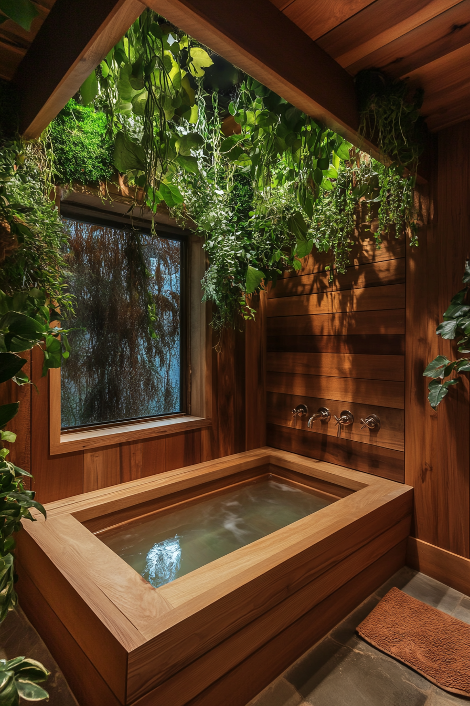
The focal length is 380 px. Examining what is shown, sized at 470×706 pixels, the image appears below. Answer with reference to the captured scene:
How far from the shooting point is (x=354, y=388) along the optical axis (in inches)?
92.7

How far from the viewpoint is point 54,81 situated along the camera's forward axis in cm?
127

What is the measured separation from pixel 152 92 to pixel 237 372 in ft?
6.08

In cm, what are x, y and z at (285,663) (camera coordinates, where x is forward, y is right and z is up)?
(140, 19, -116)

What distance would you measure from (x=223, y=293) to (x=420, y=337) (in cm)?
116

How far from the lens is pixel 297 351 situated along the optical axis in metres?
2.69

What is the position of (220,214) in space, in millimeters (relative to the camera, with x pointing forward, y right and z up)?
(2217, -85, 817)

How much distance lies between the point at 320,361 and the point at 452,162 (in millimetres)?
1322

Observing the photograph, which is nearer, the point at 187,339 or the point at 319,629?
the point at 319,629

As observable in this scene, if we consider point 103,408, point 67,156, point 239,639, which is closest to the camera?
point 239,639

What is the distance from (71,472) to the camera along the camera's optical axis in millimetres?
1924

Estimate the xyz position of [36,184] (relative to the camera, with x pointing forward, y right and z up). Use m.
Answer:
(1.55, -0.82, 0.70)

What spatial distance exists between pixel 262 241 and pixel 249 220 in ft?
0.49

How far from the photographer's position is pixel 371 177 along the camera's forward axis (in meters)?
2.06

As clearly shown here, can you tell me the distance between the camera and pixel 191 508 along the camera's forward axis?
81.5 inches

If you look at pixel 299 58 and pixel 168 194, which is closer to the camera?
pixel 299 58

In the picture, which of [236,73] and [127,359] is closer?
[236,73]

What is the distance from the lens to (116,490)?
1975 mm

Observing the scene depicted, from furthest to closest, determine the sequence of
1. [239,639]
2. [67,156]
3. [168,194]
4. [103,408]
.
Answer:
[103,408] > [67,156] > [168,194] > [239,639]

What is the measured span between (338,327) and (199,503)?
4.53ft

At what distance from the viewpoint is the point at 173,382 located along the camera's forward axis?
2625 mm

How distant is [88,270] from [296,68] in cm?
151

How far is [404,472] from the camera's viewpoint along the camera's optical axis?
215 cm
